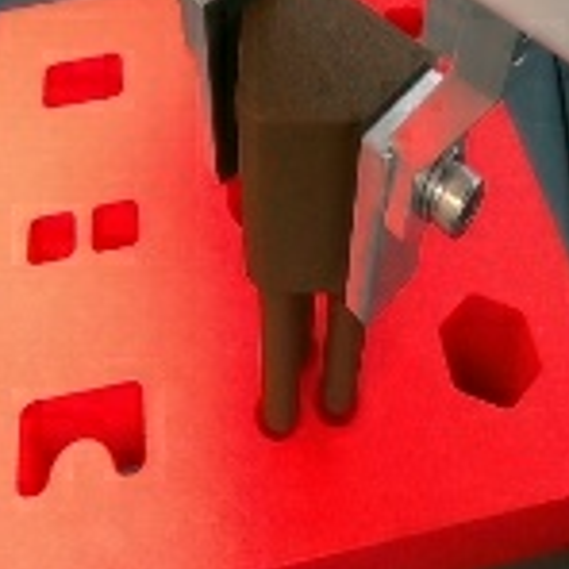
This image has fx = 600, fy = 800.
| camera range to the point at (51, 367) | 20.8 cm |
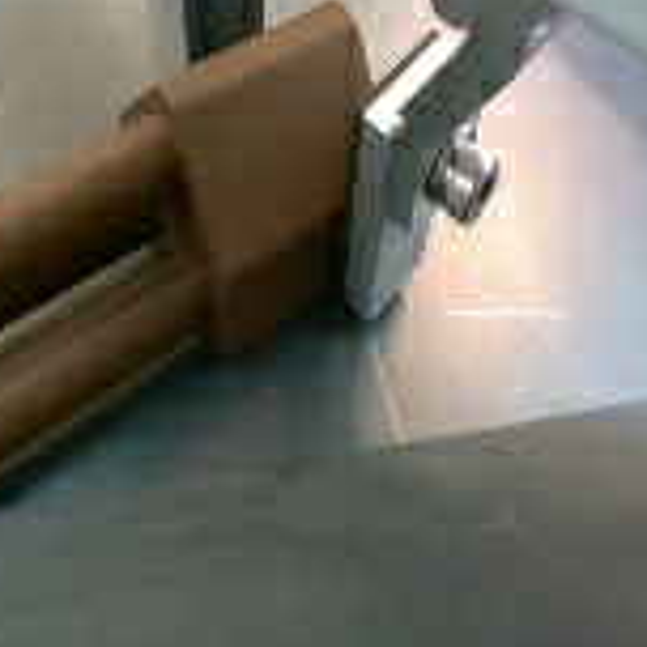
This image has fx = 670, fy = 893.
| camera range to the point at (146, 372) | 12.8 cm |
